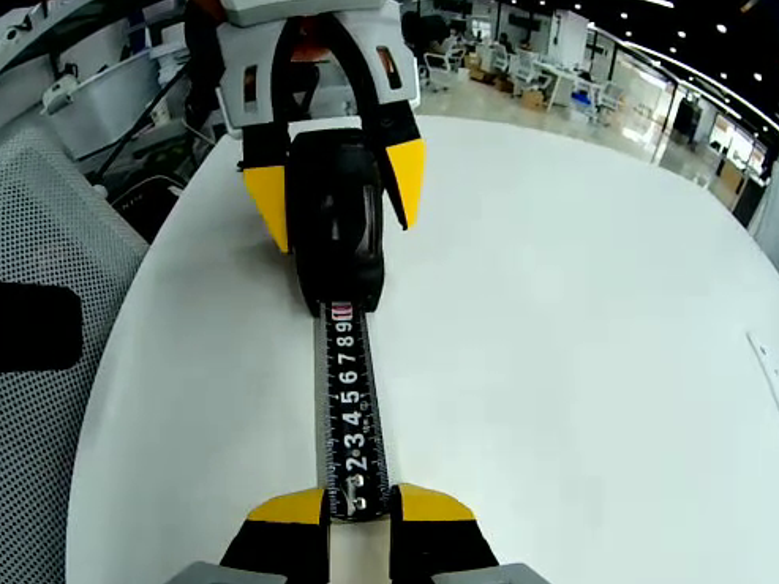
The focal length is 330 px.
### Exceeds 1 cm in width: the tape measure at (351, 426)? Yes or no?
Yes

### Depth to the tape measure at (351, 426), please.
133 mm

